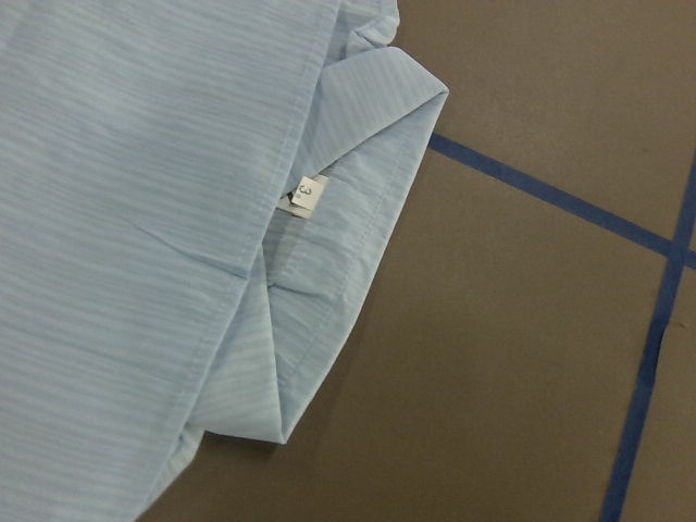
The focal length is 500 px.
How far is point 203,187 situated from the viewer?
0.246 meters

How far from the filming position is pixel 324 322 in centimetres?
23.7

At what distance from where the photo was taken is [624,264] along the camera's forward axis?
0.267 m

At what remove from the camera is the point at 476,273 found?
0.255m

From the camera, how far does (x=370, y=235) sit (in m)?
0.251

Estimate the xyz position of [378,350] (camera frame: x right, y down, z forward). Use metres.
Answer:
(0.014, 0.043, 0.239)

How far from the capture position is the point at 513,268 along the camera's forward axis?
0.848 ft

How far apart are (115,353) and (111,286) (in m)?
0.031

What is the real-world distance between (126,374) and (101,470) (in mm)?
40

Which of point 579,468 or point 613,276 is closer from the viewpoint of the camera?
point 579,468

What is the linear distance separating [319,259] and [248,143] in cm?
7.1

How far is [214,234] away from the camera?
0.791 feet

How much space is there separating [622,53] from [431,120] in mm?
136

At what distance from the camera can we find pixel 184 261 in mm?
236

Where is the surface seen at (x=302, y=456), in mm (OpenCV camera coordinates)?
(-21, 88, 224)

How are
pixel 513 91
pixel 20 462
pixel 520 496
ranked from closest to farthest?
pixel 20 462
pixel 520 496
pixel 513 91

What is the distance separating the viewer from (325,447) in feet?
0.740

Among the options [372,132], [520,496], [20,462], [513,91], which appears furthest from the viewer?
[513,91]

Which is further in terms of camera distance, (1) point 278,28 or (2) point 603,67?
(2) point 603,67

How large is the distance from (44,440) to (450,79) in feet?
0.874

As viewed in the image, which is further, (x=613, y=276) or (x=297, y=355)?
(x=613, y=276)

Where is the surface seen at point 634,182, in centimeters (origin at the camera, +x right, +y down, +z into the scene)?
(15.9, -4.3, 28.1)

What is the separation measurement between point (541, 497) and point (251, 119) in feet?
0.757
